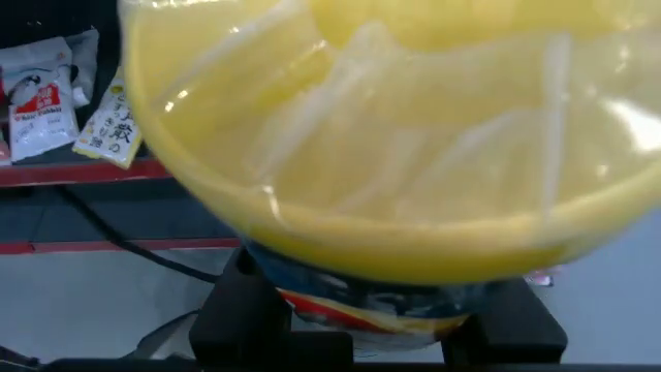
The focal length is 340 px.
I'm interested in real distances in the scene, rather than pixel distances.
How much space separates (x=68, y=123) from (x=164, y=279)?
1.869 ft

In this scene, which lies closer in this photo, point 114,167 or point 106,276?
point 114,167

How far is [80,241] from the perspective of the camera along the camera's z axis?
3.288 ft

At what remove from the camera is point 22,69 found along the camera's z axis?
2.113ft

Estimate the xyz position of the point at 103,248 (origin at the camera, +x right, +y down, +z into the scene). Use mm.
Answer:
(-672, 189, 1016)

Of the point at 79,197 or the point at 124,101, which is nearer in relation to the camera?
the point at 124,101

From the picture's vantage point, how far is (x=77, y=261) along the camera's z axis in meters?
1.076

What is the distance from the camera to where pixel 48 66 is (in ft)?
2.107

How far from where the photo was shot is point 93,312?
1029 mm

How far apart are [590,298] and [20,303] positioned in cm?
170.5

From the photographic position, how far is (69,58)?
2.119 ft

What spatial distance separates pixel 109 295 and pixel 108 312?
0.051 metres

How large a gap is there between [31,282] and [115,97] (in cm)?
84.9

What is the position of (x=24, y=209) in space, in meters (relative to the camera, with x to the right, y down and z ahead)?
(-0.939, 0.073, 1.051)

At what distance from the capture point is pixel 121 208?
39.89 inches

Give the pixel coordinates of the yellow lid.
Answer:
(394, 134)

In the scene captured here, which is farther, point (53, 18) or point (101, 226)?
point (101, 226)

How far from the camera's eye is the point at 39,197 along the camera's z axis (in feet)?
3.464
